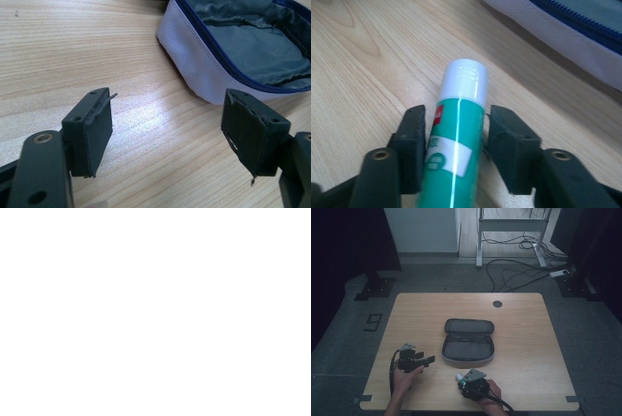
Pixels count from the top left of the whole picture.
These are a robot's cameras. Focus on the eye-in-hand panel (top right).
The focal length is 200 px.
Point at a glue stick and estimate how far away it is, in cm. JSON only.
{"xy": [455, 129], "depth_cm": 8.2}
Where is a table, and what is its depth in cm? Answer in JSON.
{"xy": [315, 69], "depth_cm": 13.4}
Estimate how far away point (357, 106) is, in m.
0.12
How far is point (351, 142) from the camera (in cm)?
11.0
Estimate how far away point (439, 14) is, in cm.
16.3
